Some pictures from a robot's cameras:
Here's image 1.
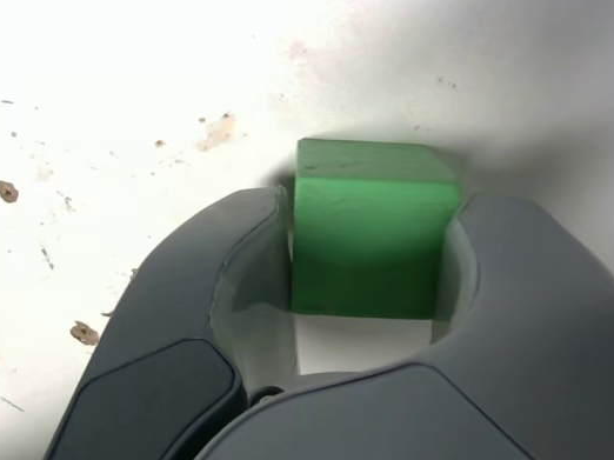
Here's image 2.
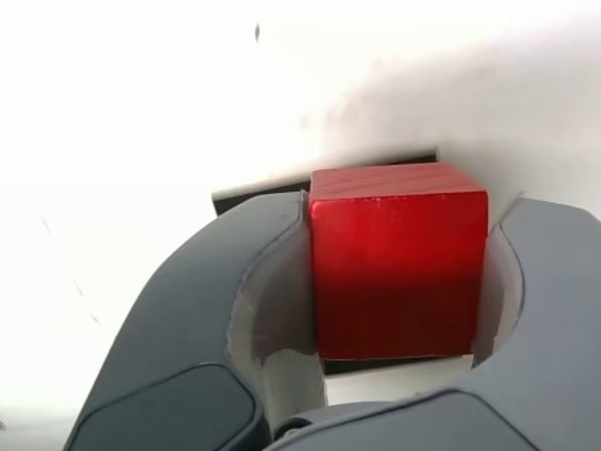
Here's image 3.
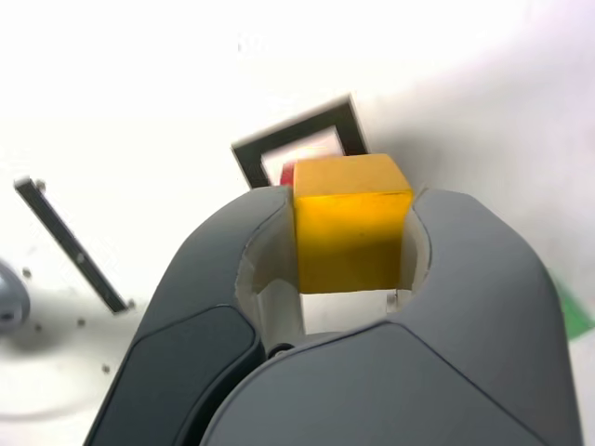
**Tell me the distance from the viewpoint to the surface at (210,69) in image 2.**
20.8 cm

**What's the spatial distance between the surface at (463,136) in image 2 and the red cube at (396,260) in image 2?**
11.6 cm

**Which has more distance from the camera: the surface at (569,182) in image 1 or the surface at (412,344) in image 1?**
the surface at (412,344) in image 1

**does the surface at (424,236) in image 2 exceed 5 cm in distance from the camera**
yes

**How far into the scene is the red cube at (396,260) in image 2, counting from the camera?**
11.4 cm

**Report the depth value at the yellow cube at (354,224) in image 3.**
11.4 cm

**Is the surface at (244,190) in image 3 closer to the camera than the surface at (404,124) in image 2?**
no

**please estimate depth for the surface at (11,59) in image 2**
21.2 cm

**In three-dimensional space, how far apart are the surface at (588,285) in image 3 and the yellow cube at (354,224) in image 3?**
31.6 cm

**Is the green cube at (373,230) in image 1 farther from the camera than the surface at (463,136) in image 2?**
no

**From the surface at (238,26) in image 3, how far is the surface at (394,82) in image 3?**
11.4 cm

